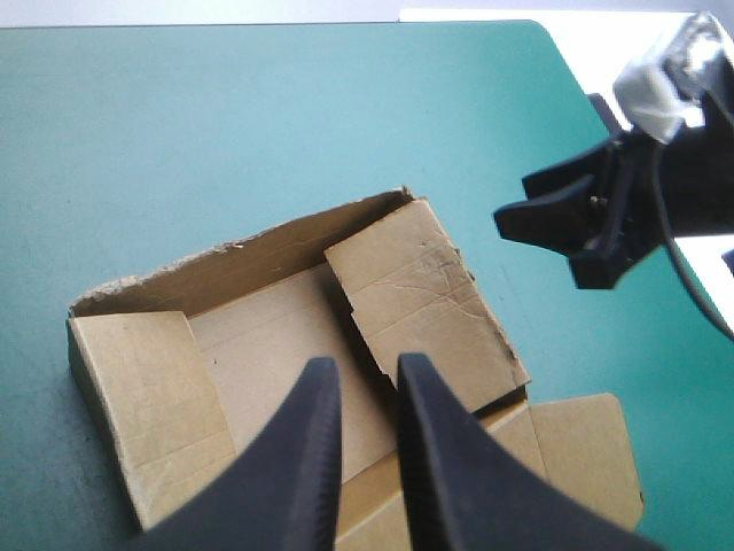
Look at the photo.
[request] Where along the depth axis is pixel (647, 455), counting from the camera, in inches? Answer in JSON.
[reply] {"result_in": 23.9}
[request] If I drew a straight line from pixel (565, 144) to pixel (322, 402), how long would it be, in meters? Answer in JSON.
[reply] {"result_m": 0.768}
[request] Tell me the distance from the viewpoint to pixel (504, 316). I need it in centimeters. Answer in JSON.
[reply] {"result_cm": 61.0}
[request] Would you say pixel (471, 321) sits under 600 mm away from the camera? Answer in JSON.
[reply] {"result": true}
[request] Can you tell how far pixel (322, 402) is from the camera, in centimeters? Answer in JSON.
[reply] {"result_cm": 9.5}
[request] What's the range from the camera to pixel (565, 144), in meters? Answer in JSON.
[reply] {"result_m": 0.787}
